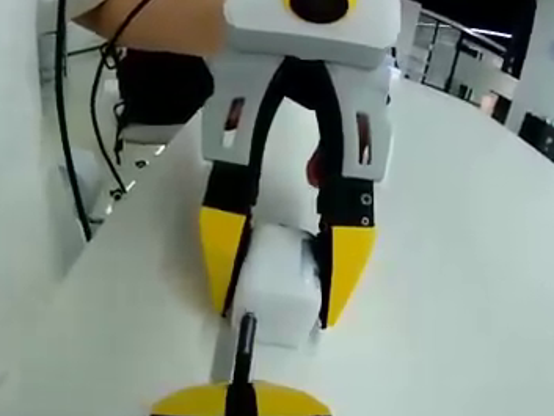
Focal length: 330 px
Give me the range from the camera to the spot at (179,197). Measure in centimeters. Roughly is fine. The depth is 23 cm.
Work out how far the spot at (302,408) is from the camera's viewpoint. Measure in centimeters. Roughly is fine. Its depth is about 8 cm.
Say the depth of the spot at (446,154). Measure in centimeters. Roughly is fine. The spot at (446,154) sits about 50 cm away.
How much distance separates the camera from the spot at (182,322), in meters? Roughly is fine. It's about 0.14 m away.
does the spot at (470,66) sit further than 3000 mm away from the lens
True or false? true
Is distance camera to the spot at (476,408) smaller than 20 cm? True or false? true
